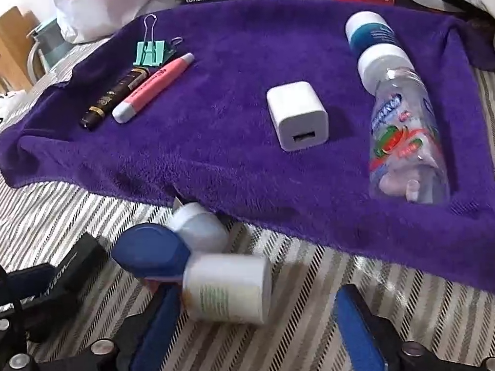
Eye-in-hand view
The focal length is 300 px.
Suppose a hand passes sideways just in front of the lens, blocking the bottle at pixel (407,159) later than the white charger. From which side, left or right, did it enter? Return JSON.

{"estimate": "left"}

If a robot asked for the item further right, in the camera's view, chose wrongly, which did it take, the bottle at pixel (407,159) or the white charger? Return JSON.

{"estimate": "the white charger"}

